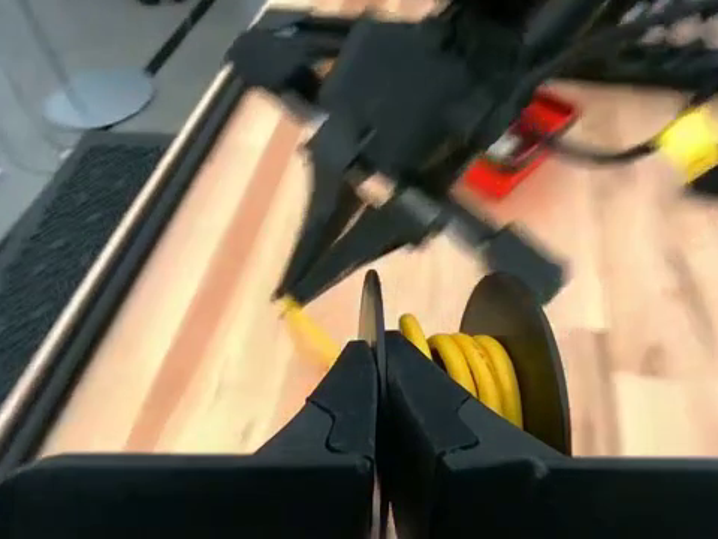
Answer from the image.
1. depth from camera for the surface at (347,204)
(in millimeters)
232
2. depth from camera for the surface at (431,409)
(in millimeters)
70
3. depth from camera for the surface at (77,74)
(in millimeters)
1901
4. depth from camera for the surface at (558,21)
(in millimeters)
209
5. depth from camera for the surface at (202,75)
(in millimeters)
1899
